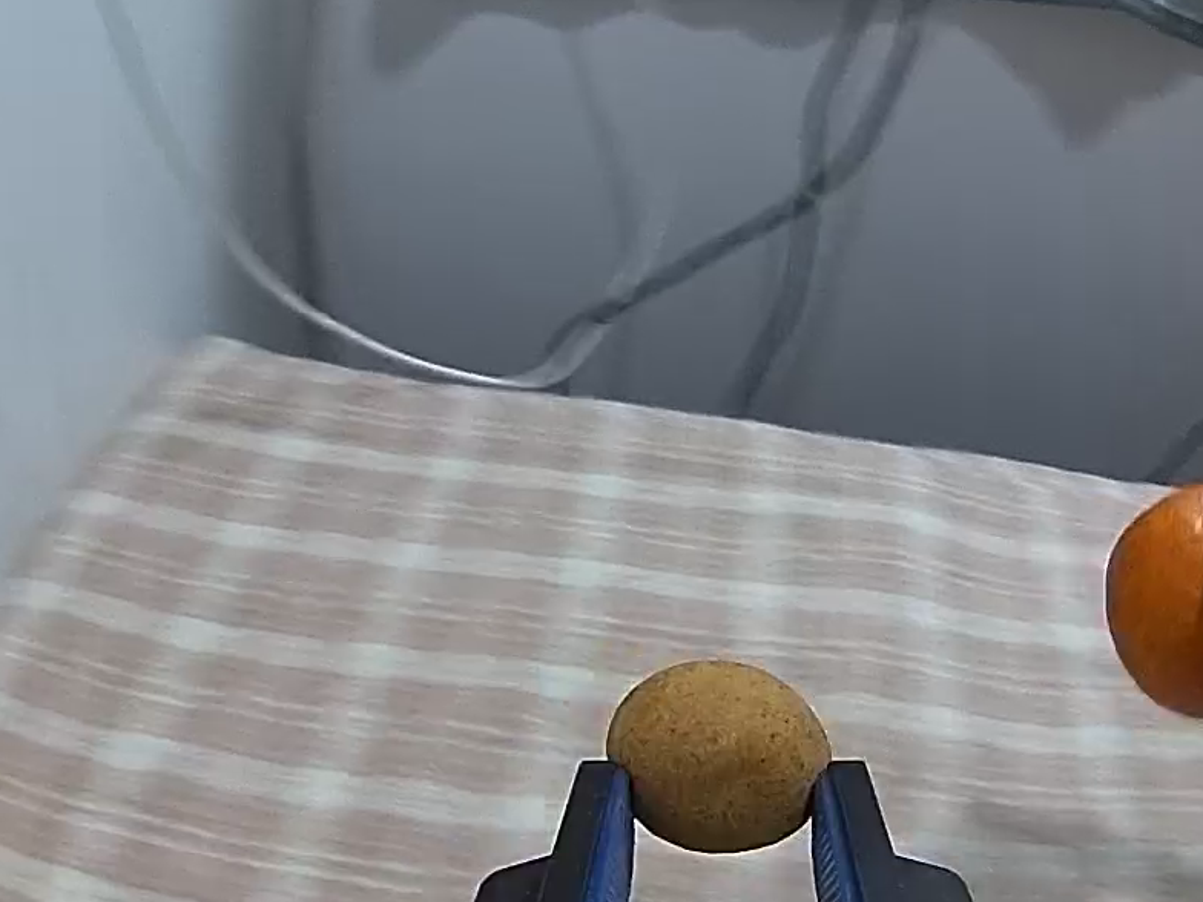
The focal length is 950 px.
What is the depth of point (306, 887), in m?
0.172
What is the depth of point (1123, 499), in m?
0.325
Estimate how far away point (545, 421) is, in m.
0.296
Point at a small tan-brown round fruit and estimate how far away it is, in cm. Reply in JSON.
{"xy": [720, 749], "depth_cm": 11.5}
